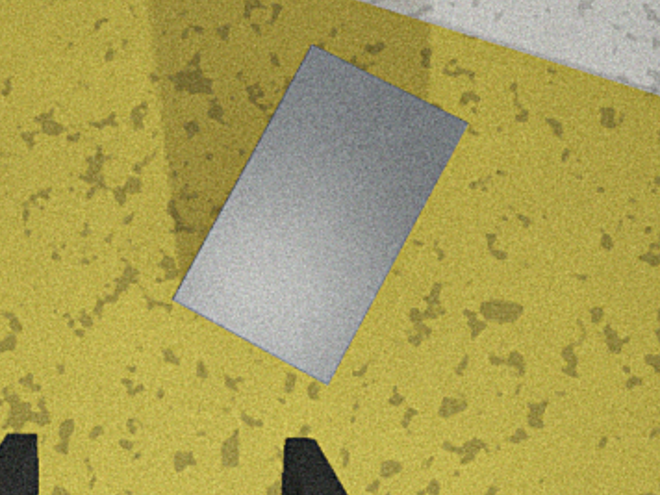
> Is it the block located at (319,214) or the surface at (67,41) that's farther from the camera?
the surface at (67,41)
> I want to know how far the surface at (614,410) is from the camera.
366 mm
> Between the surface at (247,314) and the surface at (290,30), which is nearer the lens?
the surface at (247,314)
